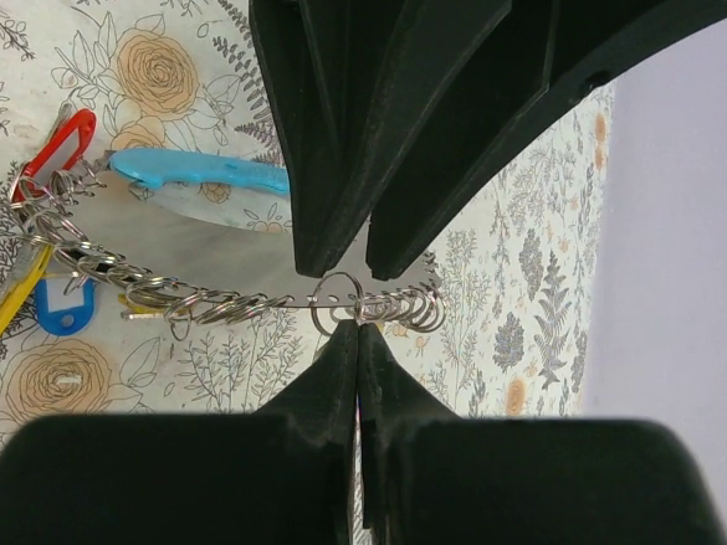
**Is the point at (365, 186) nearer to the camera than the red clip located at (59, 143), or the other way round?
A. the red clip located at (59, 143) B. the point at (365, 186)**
B

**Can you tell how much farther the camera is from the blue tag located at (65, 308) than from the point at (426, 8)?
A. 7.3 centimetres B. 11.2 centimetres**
B

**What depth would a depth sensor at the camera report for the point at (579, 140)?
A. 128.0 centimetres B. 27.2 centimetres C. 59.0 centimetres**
C

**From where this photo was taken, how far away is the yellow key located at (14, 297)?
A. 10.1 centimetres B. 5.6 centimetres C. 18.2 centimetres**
C

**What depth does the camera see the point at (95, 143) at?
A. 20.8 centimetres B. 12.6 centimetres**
A

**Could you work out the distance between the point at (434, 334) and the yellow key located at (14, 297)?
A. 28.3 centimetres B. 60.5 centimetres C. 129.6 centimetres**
A

